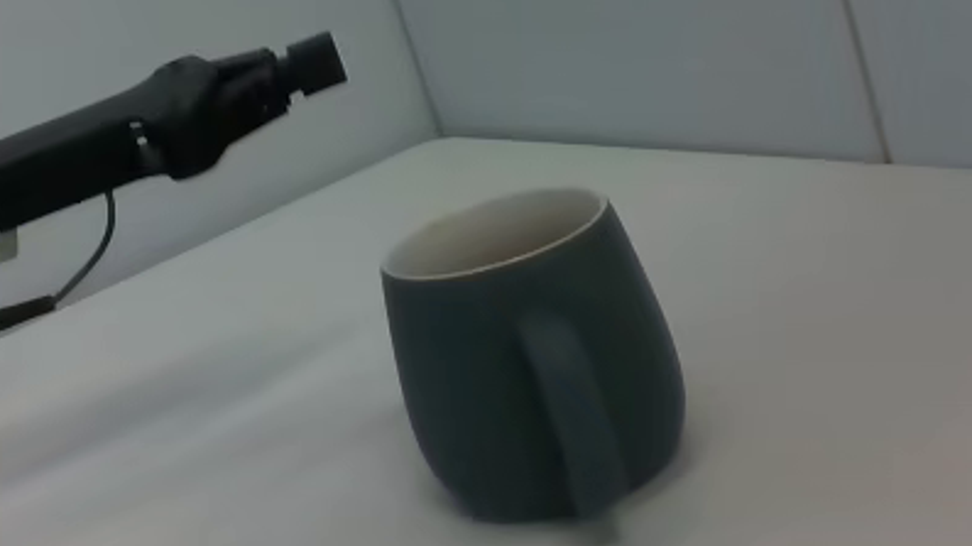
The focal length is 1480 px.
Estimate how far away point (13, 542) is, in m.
0.596
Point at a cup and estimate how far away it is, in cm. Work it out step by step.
Location: (530, 336)
Endpoints: (407, 405), (663, 320)
Size in pixels = sqrt((663 - 407)^2 + (405 - 320)^2) = 270 px
Real size ≈ 8.9 cm
Depth = focal length * real size / size in pixels = 1480 * 8.9 / 270 = 48.8 cm
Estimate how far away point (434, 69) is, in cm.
100.8
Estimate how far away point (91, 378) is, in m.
0.762
